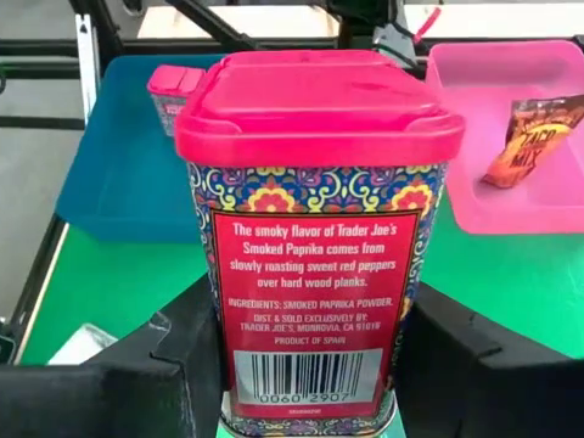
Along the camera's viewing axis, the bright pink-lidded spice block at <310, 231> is 6.6 cm out.
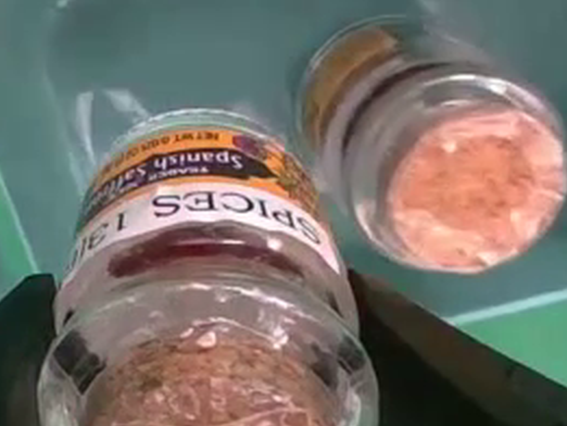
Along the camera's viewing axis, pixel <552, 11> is 18.3 cm out.
